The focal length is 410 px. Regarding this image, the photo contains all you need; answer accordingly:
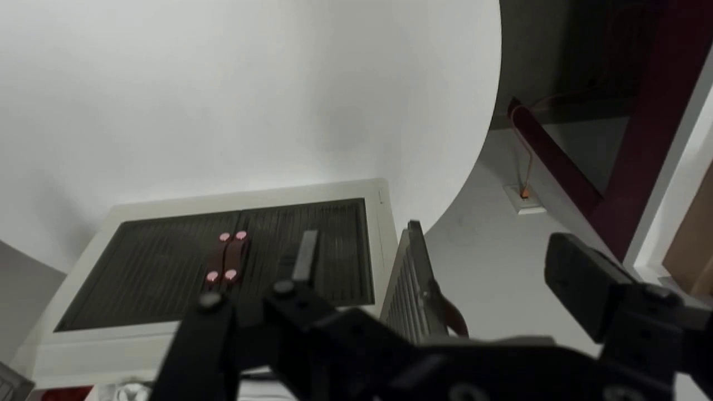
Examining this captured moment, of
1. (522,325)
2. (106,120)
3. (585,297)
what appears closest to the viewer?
(585,297)

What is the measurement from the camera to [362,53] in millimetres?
547

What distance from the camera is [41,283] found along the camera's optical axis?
41.77 inches

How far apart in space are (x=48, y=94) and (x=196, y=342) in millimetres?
651

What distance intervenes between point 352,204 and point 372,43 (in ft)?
0.77

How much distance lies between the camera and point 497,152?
1252mm

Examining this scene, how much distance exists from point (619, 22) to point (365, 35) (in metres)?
1.10

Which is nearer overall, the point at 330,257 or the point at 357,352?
the point at 357,352

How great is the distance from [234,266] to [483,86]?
426mm

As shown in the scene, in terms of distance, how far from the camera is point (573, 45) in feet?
4.19

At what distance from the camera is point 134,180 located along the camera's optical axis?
67.6 cm

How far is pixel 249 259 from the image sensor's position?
1.849ft

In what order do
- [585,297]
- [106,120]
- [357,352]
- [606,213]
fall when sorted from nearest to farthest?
[357,352] → [585,297] → [106,120] → [606,213]

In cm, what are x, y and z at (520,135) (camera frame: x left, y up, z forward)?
(-50.8, 21.0, 127.6)

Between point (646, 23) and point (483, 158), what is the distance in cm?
64.0

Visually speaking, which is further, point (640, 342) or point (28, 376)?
point (28, 376)

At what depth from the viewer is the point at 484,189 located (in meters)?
1.11

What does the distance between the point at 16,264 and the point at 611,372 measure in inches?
57.49

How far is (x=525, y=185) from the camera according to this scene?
42.42 inches

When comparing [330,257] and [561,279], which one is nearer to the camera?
[561,279]

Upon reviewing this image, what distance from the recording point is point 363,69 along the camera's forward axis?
56.2 centimetres

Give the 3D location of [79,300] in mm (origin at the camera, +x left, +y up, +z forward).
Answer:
(370, -131, 544)

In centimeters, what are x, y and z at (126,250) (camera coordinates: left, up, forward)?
(34.8, -7.3, 61.5)
